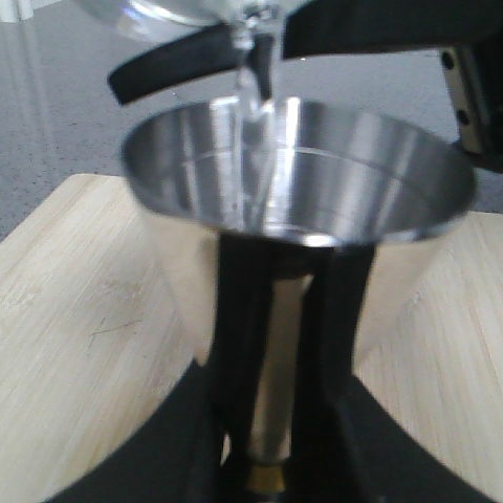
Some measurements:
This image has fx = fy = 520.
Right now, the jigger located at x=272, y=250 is 69 millimeters from the gripper tips.
